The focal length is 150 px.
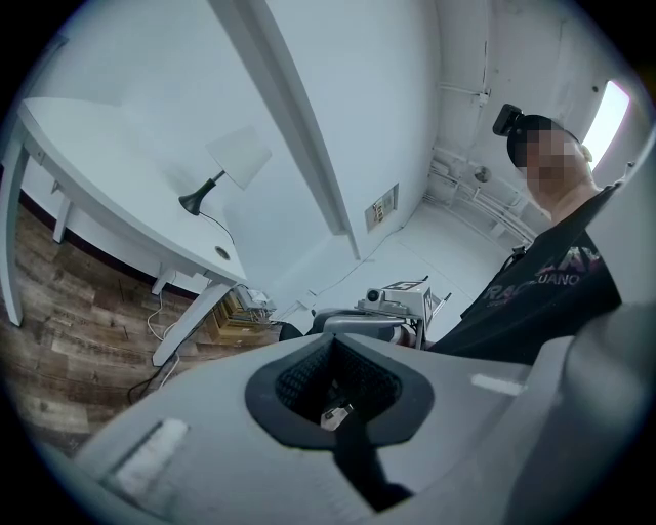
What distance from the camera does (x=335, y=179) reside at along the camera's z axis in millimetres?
1019

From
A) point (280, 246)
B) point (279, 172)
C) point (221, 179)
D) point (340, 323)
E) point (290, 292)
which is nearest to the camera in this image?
point (340, 323)

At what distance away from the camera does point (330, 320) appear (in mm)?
119

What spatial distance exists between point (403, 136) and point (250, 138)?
53.24 inches

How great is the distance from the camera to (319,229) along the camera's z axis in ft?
4.690

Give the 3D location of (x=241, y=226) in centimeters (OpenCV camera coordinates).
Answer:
(-58.2, -21.6, 94.3)

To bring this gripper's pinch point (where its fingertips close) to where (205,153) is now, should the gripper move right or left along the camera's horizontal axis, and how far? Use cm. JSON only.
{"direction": "left", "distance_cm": 61.5}

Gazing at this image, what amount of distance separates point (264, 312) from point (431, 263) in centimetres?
210.3

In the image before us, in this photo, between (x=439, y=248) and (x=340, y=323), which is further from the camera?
(x=439, y=248)

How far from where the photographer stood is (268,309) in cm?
125.0

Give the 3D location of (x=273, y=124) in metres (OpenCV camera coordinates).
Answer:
(-0.302, -0.728, 0.661)

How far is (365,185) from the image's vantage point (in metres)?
1.224

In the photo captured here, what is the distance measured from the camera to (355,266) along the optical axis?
219.1cm

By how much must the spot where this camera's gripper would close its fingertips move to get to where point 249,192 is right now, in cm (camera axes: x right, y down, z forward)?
(-48.7, -45.5, 72.9)

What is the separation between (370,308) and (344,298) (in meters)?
1.842

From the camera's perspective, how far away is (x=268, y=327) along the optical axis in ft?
4.505

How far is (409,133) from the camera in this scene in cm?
111.7

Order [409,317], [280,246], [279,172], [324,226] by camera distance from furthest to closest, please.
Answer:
1. [324,226]
2. [280,246]
3. [279,172]
4. [409,317]

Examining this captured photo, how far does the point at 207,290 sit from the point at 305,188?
35.73 inches

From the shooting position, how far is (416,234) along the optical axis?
7.069 feet

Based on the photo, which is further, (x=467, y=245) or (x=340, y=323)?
(x=467, y=245)

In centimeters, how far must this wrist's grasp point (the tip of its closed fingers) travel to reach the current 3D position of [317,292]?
195.7

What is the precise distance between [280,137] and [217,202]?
51.4 cm

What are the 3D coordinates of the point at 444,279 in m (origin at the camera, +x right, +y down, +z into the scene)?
(1.526, 0.277, 1.773)

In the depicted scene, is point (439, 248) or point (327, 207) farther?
point (439, 248)

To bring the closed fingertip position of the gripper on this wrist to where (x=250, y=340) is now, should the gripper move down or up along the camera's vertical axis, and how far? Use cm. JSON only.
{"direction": "down", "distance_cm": 68.7}

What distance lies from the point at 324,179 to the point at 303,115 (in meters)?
0.485
